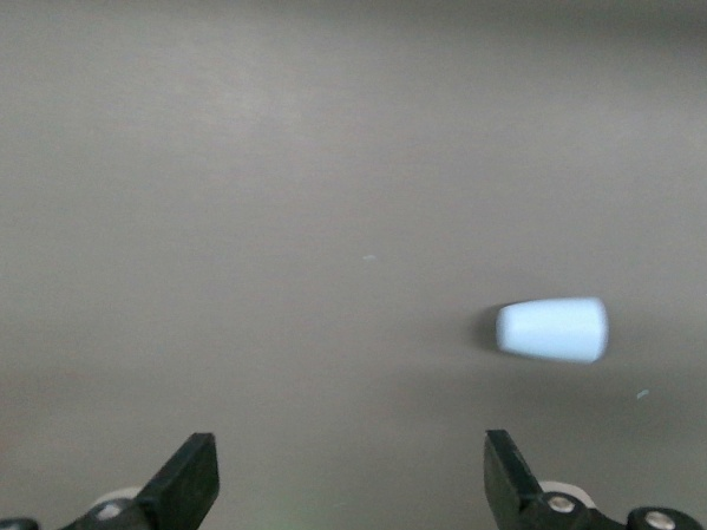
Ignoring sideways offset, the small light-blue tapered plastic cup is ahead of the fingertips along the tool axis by 35.8 cm.
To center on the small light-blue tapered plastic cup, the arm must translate right.
